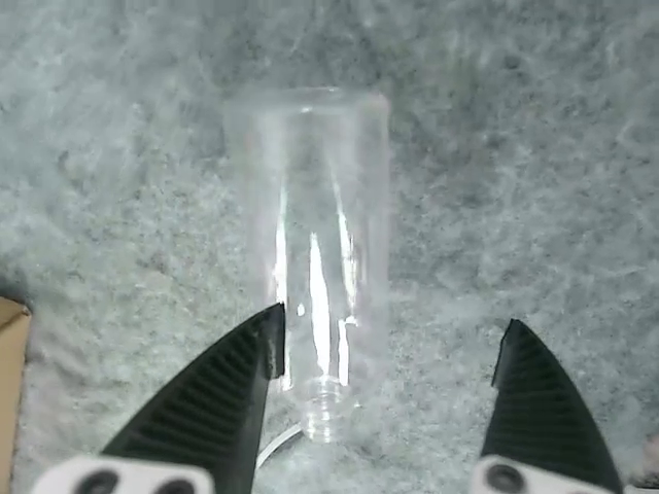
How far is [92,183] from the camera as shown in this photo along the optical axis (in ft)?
0.549

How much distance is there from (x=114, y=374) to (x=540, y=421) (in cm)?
17.0

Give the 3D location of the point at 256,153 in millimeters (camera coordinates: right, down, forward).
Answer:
(-28, -32, 159)

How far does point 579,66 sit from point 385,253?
0.275ft

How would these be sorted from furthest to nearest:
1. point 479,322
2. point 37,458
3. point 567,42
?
point 37,458 > point 479,322 > point 567,42

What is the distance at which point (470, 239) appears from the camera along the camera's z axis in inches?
6.34

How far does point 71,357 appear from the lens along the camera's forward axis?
194 millimetres

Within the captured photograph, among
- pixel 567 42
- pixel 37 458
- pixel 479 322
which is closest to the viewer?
pixel 567 42

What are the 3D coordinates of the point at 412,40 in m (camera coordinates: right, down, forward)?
(0.022, -0.064, 0.143)

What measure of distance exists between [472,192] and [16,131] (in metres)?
0.159

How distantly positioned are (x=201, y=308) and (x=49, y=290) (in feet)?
0.201

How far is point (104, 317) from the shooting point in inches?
7.34

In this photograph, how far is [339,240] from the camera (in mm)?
166

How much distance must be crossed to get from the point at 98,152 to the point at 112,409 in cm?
11.0

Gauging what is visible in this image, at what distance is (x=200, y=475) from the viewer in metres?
0.074

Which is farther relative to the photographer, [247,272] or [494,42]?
[247,272]

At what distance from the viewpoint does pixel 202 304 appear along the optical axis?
0.181m

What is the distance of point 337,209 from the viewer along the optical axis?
0.533ft

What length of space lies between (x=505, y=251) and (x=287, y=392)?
0.332 ft

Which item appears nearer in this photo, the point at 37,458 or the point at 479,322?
the point at 479,322

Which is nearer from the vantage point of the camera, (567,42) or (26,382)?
(567,42)

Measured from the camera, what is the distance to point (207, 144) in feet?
0.524

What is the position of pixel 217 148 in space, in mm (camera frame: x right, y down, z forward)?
(-42, -34, 160)
